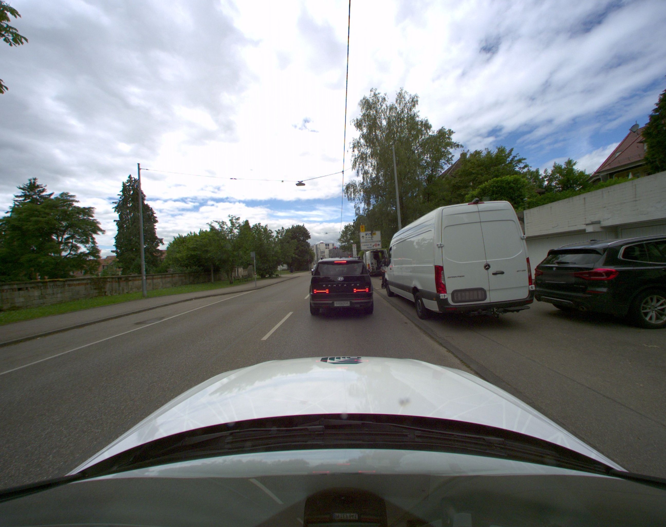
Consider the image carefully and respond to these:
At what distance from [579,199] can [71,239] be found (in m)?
64.9

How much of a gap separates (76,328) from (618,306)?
1410cm

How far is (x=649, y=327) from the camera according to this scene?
4415 millimetres

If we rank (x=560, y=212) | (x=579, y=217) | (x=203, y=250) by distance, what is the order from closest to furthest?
(x=579, y=217) < (x=560, y=212) < (x=203, y=250)

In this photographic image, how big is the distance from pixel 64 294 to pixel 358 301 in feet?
56.2

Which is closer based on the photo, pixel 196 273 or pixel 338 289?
pixel 338 289

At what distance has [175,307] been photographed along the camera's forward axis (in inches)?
468

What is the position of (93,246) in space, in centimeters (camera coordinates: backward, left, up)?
(-4260, 4178, 253)

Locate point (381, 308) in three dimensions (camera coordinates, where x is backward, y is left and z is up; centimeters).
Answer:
(-817, -143, -151)

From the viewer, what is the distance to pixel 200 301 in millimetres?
13424

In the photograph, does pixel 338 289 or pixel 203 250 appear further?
pixel 203 250

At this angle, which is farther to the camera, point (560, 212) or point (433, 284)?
point (560, 212)

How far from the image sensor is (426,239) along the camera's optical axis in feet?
18.7

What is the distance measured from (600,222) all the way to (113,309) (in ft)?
65.7

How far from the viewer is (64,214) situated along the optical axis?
122ft

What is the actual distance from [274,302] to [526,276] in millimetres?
8450

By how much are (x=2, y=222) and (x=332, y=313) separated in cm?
5031

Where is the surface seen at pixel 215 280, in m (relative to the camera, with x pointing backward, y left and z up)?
(-33.24, 16.30, -2.38)

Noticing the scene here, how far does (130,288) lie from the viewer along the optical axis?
18.4 m

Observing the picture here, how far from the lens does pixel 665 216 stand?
7.05m

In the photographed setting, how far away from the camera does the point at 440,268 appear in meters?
5.16

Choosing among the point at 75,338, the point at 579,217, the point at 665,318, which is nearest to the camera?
the point at 665,318

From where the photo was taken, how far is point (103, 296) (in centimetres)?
1596
